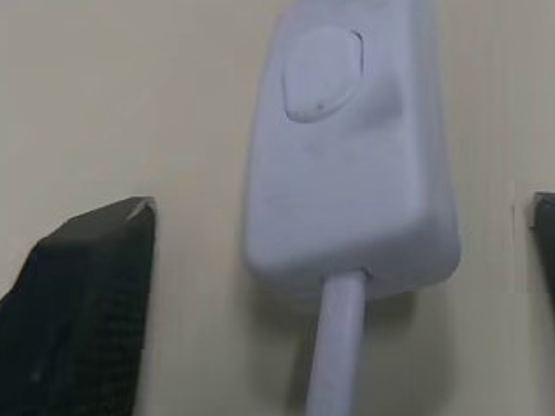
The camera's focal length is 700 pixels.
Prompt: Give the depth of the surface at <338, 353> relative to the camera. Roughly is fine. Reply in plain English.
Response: The camera sees the surface at <338, 353> at a depth of 78 mm.

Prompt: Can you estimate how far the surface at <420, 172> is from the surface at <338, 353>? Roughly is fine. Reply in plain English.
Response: Going straight from the surface at <338, 353> to the surface at <420, 172> covers 22 mm.

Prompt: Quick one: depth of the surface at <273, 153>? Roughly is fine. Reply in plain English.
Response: The surface at <273, 153> appears at a camera distance of 89 mm.

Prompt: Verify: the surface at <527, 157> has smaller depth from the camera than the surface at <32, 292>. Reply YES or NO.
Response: NO

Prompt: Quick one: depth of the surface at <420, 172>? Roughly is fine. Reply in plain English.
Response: From the lens, the surface at <420, 172> is about 78 mm away.

